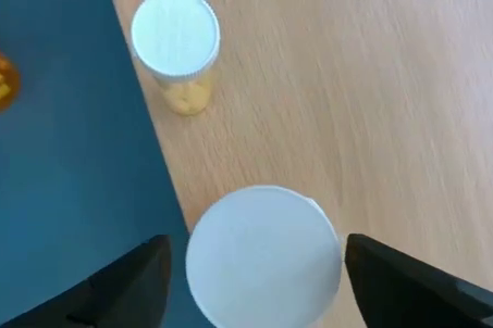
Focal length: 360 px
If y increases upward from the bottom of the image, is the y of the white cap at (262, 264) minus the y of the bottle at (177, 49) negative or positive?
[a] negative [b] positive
[a]
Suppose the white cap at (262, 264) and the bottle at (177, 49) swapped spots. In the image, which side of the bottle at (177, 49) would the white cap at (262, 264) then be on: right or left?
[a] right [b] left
[b]
